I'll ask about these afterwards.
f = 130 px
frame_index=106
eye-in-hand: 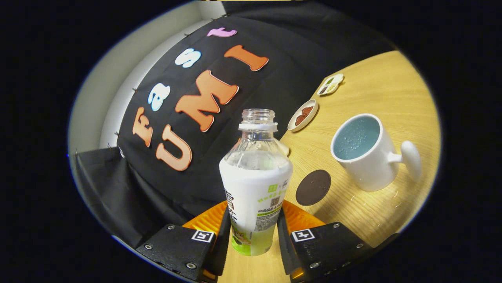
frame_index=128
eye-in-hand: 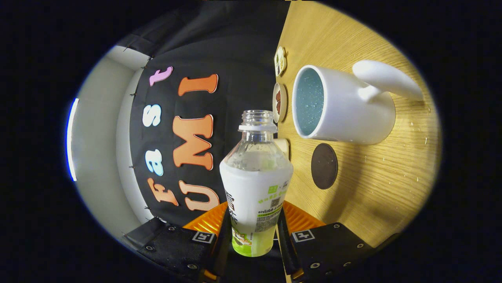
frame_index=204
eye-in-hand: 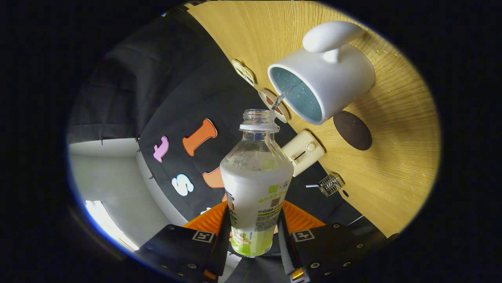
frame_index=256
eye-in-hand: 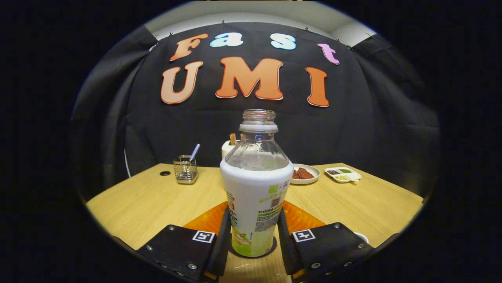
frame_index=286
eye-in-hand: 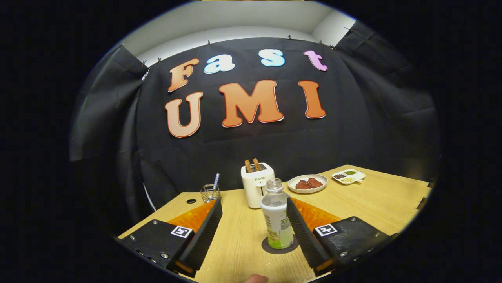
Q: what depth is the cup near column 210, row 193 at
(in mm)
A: 476 mm
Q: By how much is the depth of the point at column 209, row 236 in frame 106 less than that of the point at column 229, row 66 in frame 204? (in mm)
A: 684 mm
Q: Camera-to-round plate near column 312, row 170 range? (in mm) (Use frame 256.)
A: 524 mm
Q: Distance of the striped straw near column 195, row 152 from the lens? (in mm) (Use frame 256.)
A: 470 mm
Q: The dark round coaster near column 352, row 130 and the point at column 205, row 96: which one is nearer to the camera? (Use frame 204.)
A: the dark round coaster near column 352, row 130
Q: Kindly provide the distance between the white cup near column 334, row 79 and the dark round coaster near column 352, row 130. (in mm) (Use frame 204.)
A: 185 mm
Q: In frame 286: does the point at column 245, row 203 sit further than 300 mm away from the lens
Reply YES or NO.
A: YES
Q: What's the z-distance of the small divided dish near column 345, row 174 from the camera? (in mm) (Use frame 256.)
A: 453 mm
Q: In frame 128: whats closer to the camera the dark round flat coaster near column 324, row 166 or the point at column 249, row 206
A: the point at column 249, row 206
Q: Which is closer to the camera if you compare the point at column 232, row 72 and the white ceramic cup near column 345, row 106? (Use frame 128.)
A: the white ceramic cup near column 345, row 106
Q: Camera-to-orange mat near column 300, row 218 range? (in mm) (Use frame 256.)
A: 94 mm
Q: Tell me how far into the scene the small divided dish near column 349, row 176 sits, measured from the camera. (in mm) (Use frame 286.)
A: 501 mm
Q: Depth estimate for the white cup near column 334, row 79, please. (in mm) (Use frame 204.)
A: 62 mm
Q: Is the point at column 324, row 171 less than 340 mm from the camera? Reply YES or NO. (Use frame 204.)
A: NO
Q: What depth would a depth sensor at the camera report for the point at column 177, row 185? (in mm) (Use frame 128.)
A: 770 mm
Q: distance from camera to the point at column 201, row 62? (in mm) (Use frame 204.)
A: 765 mm
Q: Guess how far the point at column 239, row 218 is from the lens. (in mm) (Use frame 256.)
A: 98 mm
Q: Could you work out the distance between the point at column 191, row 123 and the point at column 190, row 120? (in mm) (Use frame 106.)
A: 26 mm
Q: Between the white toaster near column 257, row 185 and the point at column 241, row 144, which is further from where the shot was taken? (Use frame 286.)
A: the point at column 241, row 144
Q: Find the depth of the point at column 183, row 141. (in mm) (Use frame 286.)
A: 686 mm
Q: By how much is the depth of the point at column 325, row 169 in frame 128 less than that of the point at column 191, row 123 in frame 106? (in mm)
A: 491 mm
